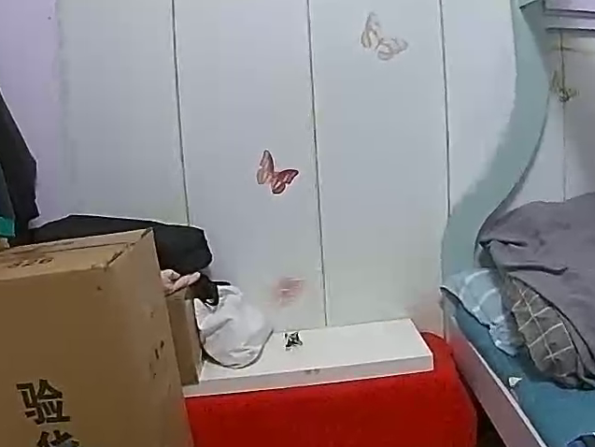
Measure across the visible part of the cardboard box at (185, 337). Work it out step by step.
Physical size ≈ 24.5 cm
Edge pixels: (178, 293), (193, 384)
Apparent size = √((193 − 178)² + (384 − 293)²) = 92 px
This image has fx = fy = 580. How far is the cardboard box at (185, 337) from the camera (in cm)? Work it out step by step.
Depth = focal length × physical size ÷ apparent size = 580 × 24.5 ÷ 92 = 154.5 cm
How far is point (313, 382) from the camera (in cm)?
153.3
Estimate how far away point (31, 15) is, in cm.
142.9
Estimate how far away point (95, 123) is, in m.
1.60
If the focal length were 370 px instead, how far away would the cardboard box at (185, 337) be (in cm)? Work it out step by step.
Depth = focal length × physical size ÷ apparent size = 370 × 24.5 ÷ 92 = 98.5 cm
